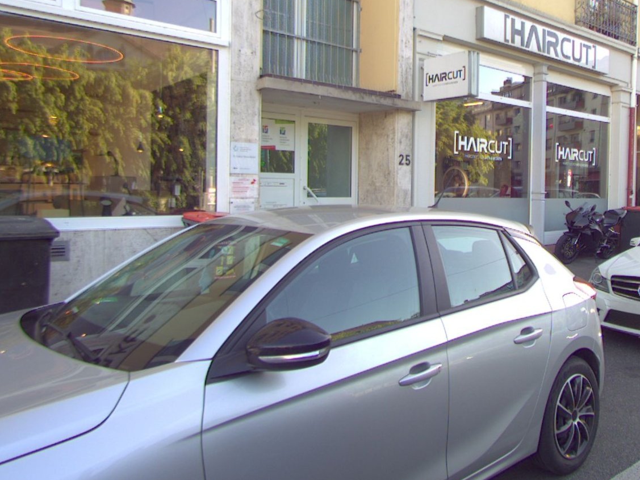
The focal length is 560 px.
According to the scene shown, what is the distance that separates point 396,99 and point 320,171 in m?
2.35

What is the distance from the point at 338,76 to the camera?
8.36m

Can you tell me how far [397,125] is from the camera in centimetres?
797

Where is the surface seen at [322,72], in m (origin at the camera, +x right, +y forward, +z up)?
(0.03, 8.23, 2.37)

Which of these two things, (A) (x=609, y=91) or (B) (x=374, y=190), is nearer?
(B) (x=374, y=190)

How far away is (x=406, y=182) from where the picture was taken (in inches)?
319

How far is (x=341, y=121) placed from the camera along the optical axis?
8.46 meters

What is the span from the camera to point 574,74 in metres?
10.7

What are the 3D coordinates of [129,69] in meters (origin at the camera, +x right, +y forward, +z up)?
(-3.19, 9.84, 2.78)

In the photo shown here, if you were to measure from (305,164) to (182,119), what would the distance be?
263cm

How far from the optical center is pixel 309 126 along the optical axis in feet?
26.5

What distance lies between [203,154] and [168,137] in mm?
1344

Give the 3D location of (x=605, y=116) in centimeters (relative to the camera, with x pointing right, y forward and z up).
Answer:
(617, 1144, 255)

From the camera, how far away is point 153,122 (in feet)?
29.1

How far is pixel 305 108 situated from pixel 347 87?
1104 millimetres

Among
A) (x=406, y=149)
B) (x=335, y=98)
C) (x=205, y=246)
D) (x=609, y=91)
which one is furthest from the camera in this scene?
(x=609, y=91)

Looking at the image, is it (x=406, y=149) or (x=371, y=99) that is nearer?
(x=371, y=99)

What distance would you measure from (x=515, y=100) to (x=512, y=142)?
739 millimetres

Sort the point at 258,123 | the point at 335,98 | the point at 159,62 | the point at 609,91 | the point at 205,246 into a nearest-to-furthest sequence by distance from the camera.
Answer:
the point at 205,246
the point at 258,123
the point at 335,98
the point at 159,62
the point at 609,91

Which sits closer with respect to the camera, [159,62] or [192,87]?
[192,87]

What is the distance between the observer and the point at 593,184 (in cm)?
1161

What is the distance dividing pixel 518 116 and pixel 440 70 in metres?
3.00

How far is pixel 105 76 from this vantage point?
36.3ft
